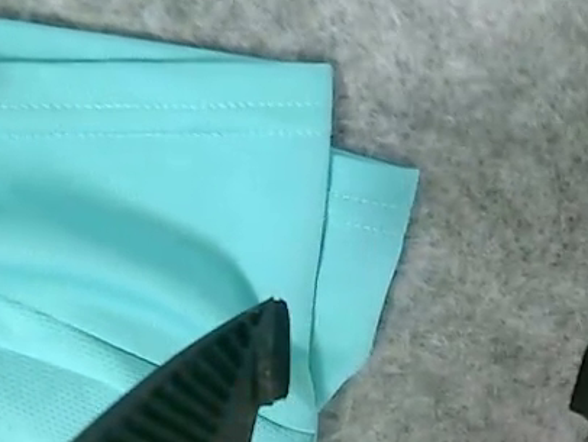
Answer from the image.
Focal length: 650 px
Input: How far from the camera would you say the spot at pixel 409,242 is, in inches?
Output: Looks like 6.9 in.
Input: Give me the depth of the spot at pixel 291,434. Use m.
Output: Close to 0.180 m.
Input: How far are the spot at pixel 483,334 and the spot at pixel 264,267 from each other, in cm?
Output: Around 6.6 cm, point to point.
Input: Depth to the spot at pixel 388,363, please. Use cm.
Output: Approximately 18.6 cm.
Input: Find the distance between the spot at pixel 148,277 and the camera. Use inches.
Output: It's roughly 6.9 in from the lens.
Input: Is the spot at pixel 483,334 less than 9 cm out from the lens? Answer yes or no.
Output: No
